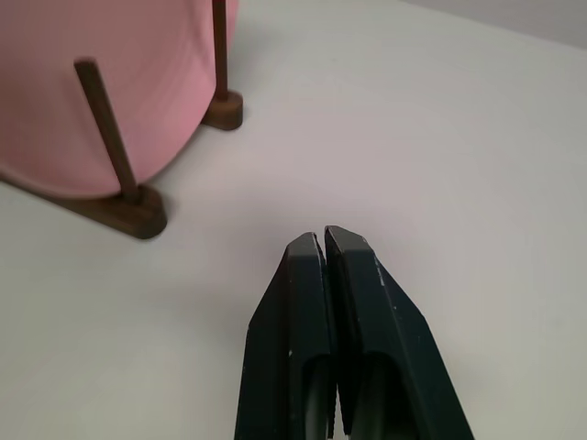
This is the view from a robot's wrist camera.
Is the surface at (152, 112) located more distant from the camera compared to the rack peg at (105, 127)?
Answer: Yes
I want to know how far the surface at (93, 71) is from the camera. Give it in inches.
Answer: 5.4 in
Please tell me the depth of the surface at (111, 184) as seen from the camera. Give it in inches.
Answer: 7.3 in
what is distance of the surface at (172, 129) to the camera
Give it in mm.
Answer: 230 mm
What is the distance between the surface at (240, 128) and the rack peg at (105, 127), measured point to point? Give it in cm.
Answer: 12.9 cm
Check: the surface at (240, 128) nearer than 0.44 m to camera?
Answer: Yes
